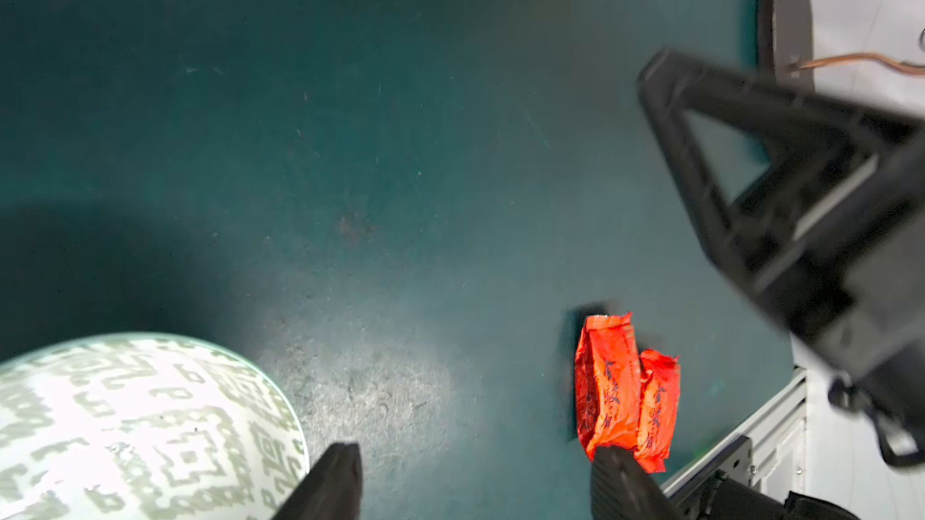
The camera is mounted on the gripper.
gripper aim correction toward the patterned bowl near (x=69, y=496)	14.5 cm left / 6.6 cm down
jaw tip to the red sachet near (x=608, y=371) distance	25.9 cm
end effector approach distance the patterned bowl	3.8 cm
